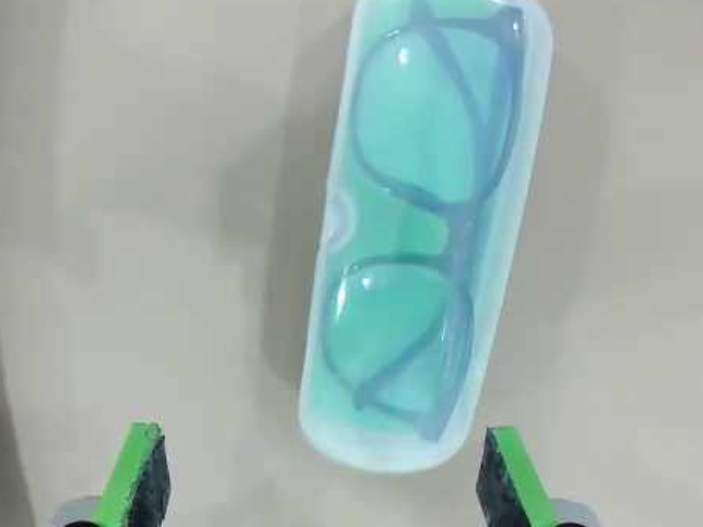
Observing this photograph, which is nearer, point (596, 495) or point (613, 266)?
point (613, 266)

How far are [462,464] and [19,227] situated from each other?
20.4cm

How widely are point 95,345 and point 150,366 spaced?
0.02 m

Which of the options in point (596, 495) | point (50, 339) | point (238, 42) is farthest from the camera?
point (596, 495)

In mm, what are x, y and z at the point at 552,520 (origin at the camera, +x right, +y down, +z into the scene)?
(39, 49, 96)

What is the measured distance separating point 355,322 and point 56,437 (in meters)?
0.14

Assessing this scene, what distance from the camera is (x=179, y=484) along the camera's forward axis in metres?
0.22

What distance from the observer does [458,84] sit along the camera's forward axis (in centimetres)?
16.0

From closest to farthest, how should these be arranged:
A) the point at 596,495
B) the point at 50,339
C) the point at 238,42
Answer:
1. the point at 238,42
2. the point at 50,339
3. the point at 596,495

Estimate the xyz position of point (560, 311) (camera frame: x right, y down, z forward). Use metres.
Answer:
(0.082, 0.018, 0.209)

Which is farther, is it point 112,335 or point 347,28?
point 112,335

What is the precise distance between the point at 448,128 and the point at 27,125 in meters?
0.15

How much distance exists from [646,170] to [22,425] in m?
0.28

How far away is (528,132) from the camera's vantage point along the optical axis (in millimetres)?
176

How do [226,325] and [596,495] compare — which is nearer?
[226,325]

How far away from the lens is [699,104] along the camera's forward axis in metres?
0.19

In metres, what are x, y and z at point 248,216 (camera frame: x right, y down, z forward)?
(-0.036, -0.016, 0.192)

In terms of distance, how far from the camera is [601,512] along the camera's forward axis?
0.798 ft

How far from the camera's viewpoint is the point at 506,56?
15.6 cm

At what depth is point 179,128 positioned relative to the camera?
0.18 metres

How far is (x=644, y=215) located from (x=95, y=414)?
0.772 ft

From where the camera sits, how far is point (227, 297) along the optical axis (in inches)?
7.85

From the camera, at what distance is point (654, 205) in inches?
7.80
